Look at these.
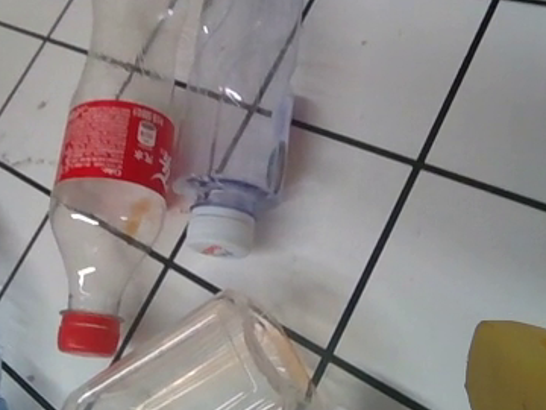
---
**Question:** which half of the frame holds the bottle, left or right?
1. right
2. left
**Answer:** 2.

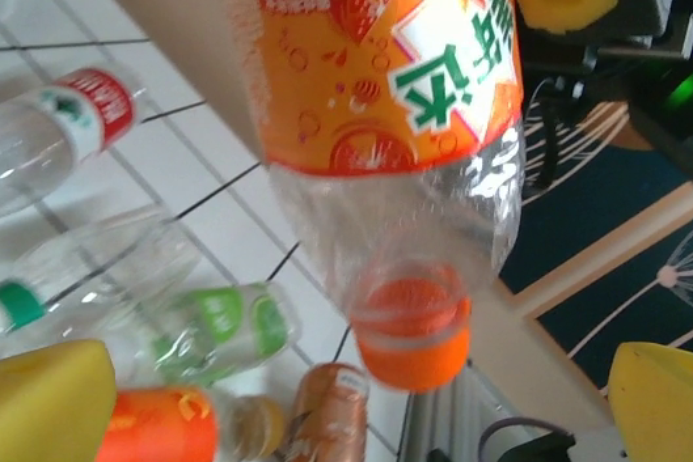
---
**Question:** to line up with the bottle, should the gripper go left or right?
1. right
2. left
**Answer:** 2.

